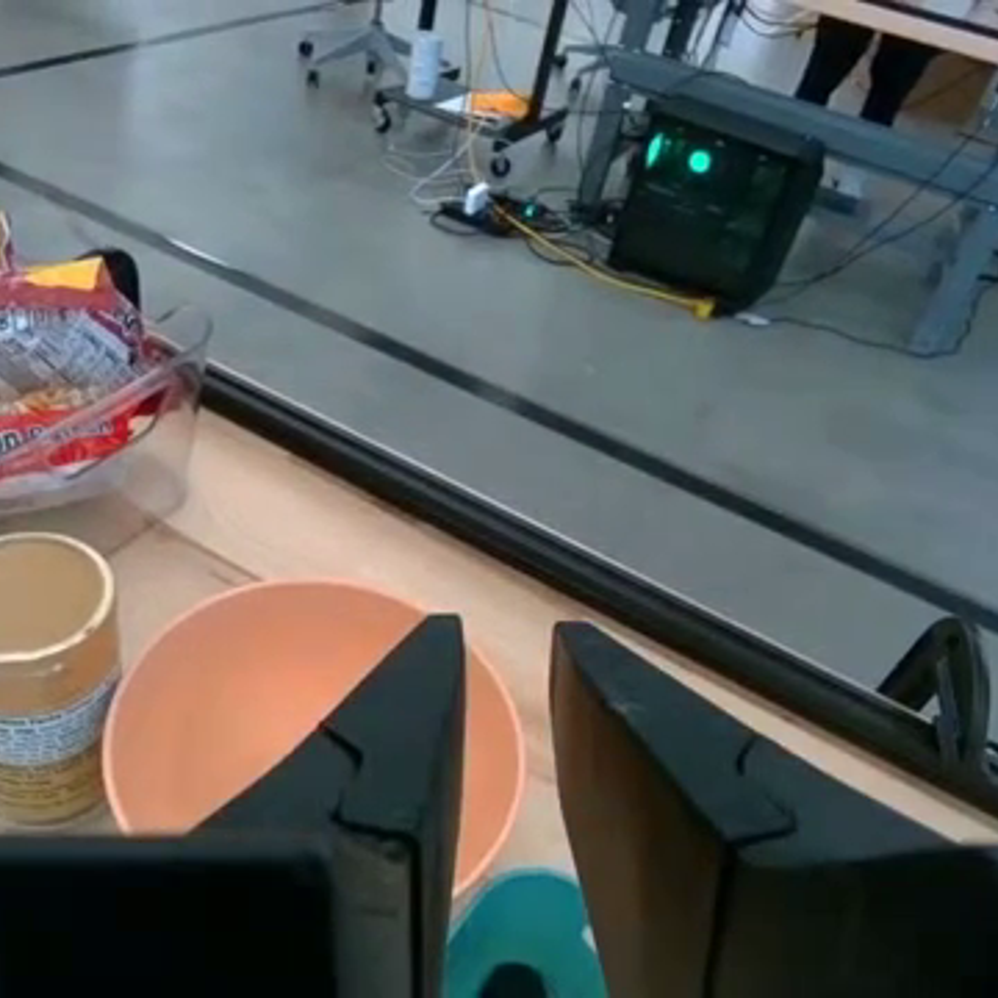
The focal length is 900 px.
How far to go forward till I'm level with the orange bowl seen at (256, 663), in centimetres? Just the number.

23.5

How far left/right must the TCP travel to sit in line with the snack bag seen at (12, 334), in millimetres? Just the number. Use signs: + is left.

+196

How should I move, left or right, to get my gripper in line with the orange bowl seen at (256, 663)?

left

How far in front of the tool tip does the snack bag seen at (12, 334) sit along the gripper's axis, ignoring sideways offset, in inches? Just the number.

11.9

